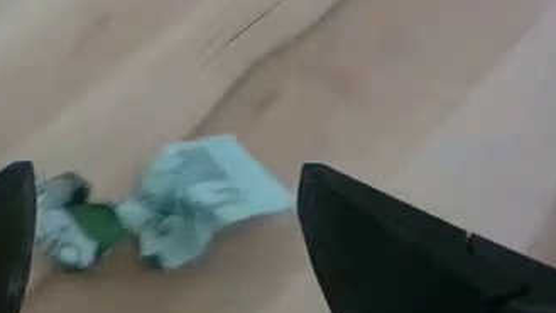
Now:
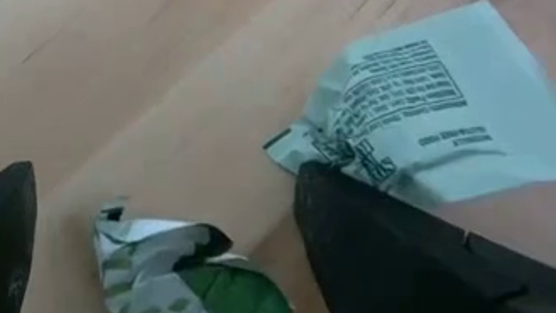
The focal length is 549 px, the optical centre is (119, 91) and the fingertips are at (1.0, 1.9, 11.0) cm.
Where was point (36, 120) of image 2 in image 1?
out of view
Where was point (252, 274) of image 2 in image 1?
[106, 208]
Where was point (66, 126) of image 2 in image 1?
[3, 128]
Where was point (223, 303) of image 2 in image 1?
[91, 227]
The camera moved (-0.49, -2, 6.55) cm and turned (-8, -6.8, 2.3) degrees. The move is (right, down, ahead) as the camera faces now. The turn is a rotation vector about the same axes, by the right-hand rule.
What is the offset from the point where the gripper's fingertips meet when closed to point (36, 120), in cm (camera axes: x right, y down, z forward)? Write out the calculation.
Same point in image 1: out of view, so can't triangulate
Estimated depth ≈ 11.8 cm
Right of the camera = (x - centre x) · depth / focal length = (36 - 119) · 11.8 / 549 = -1.8 cm
Down from the camera = (y - centre y) · depth / focal length = (120 - 91) · 11.8 / 549 = 0.6 cm
Offset = (right, down, depth) - fingertips = (-1.8, 0.6, 11.8) - (1.0, 1.9, 11.0) = (-2.8, -1.3, 0.8) cm
Would the fingertips close on that exact spot? maybe
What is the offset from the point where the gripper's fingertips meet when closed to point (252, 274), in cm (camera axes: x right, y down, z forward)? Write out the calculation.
Same point in image 1: (106, 208)
Lens distortion: small
Without the rotation = (106, 208) rotated by (8, 6.8, -2.3) degrees = (174, 129)
Shift in y = 129 - 274 = -145 px
Pixels from centre = 129 - 91 = 38 px
Depth = (focal length · move down - pixels from centre · move ahead) / shift = (549 · (-2) - 38 · 6.55) / (-145) = (-1098 - 248.9) / (-145) = -1346.9 / (-145) = 9.3 cm
Right of the camera = (x - centre x) · depth / focal length = (252 - 119) · 9.3 / 549 = 2.3 cm
Down from the camera = (y - centre y) · depth / focal length = (274 - 91) · 9.3 / 549 = 3.1 cm
Offset = (right, down, depth) - fingertips = (2.3, 3.1, 9.3) - (1.0, 1.9, 11.0) = (1.3, 1.2, -1.7) cm
Would the fingertips close on that exact spot? yes
